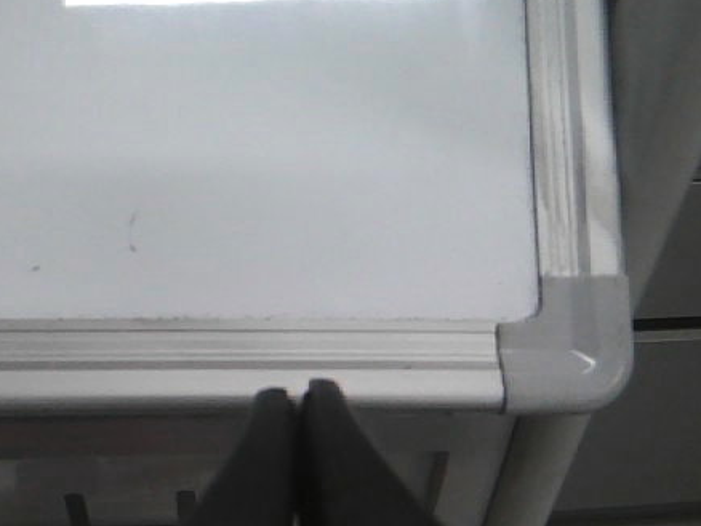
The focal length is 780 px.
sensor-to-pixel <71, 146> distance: 0.195 m
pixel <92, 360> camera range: 0.187 m
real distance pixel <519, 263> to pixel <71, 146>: 0.119 m
